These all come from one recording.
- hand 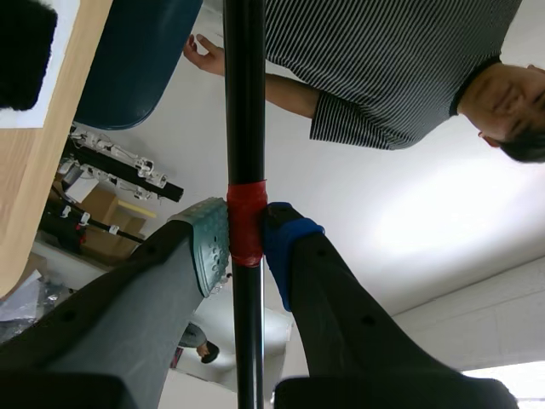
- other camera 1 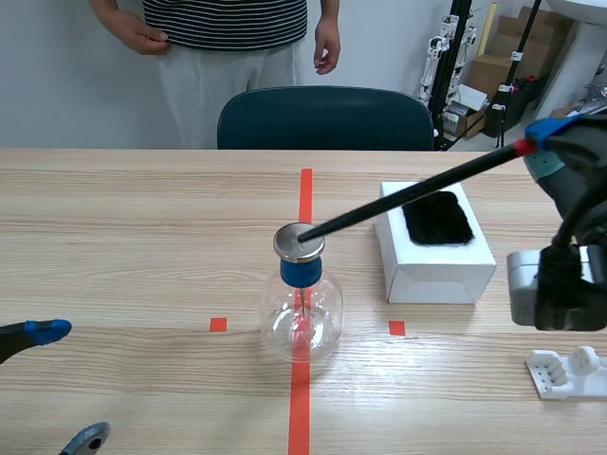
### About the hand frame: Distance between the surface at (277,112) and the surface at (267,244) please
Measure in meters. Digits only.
1.510

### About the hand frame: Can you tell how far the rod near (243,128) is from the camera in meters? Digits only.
0.110

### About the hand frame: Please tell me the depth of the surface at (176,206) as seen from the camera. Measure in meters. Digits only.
2.312

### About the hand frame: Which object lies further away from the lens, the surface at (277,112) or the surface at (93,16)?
surface at (277,112)

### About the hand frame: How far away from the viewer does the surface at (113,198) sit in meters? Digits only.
2.169

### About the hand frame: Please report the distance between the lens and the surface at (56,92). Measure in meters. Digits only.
0.410

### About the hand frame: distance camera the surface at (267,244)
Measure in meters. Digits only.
0.119

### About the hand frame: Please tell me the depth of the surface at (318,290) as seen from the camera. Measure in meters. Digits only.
0.078

